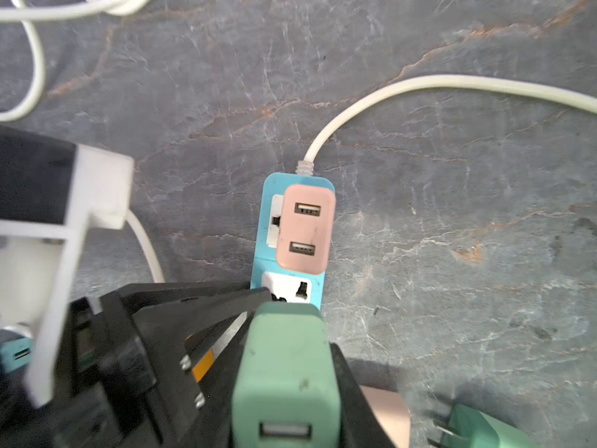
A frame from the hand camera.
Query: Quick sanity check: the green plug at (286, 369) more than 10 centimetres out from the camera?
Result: No.
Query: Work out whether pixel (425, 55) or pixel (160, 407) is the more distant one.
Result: Pixel (425, 55).
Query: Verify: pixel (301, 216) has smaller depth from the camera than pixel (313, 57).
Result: Yes.
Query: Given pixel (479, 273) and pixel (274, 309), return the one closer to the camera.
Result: Pixel (274, 309).
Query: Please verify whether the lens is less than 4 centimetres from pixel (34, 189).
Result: No.
